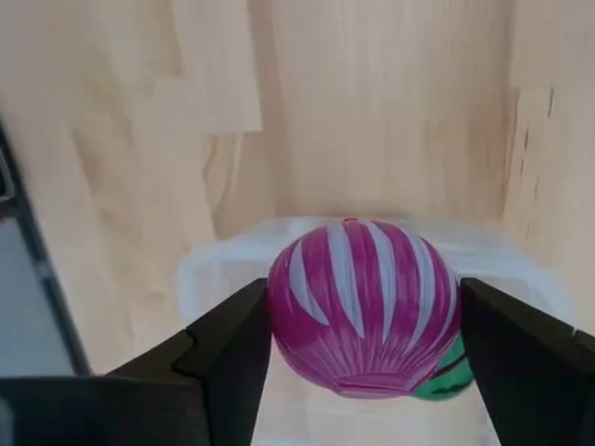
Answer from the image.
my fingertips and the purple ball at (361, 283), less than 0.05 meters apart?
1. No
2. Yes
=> 2
